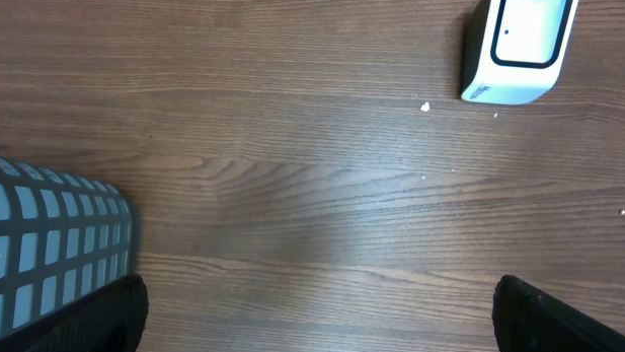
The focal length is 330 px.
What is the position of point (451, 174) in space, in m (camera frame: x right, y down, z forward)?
(0.173, -0.001, 0.408)

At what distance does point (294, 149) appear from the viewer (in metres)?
0.416

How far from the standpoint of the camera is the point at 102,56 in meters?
0.433

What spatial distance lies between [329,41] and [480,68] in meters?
0.184

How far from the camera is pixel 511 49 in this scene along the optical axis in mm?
346

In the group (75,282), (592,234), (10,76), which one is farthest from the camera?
(10,76)

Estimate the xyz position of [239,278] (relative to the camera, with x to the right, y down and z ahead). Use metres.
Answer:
(-0.090, 0.127, 0.407)

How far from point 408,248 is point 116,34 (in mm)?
468

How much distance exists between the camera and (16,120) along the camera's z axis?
16.94 inches

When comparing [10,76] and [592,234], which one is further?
[10,76]

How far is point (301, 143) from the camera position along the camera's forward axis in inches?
16.39

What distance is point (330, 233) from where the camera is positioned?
16.05 inches

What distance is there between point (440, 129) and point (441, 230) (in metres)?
0.127

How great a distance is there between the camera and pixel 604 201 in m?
0.400

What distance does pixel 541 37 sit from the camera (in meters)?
0.342

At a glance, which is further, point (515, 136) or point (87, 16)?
point (87, 16)

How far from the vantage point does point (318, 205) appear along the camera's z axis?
410 mm

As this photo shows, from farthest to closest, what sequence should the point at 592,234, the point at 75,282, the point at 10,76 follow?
the point at 10,76 → the point at 592,234 → the point at 75,282

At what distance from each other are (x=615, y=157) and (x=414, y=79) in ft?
0.880

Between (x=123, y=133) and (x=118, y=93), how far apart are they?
0.174ft

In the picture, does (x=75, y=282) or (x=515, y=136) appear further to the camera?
(x=515, y=136)

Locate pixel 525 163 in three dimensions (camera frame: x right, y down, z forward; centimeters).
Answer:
(26.6, -1.5, 40.6)

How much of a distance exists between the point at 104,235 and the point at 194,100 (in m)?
0.195
